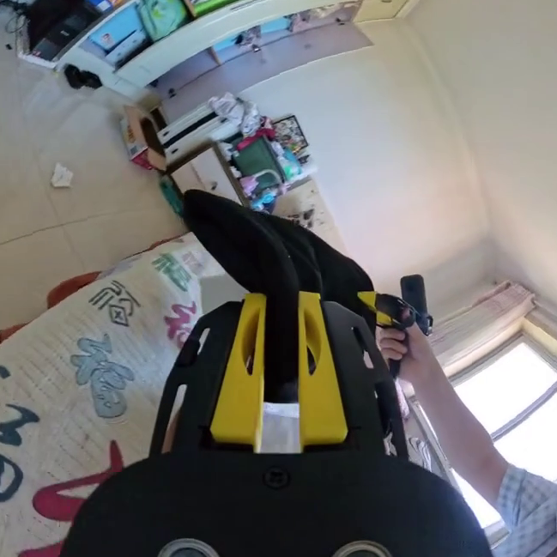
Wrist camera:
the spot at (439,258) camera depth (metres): 3.0
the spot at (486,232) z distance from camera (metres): 2.8
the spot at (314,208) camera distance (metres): 2.8
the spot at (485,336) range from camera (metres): 2.5
